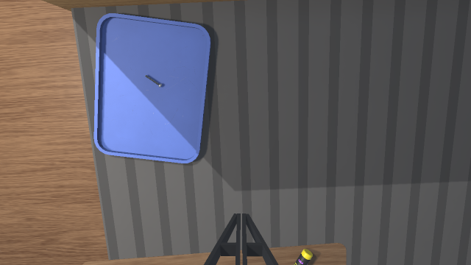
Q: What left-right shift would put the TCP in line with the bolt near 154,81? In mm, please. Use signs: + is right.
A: -131
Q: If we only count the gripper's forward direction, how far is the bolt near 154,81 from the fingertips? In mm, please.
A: 294
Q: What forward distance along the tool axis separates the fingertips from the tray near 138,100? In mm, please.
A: 296
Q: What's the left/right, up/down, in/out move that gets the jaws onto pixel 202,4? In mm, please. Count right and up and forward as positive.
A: -57, +162, +307
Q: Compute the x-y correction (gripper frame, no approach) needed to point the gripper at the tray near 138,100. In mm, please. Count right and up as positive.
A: -157, +24
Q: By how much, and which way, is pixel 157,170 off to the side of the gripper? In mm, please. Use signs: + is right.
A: -136
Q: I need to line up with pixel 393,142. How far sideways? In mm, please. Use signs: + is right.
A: +242
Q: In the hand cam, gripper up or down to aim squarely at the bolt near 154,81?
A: up
